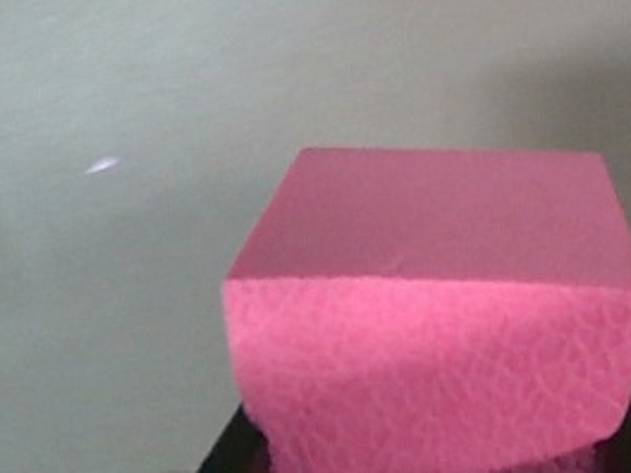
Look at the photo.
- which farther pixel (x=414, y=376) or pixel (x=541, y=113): pixel (x=541, y=113)
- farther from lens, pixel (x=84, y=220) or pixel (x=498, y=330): pixel (x=84, y=220)
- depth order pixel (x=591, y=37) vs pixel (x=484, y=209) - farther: pixel (x=591, y=37)
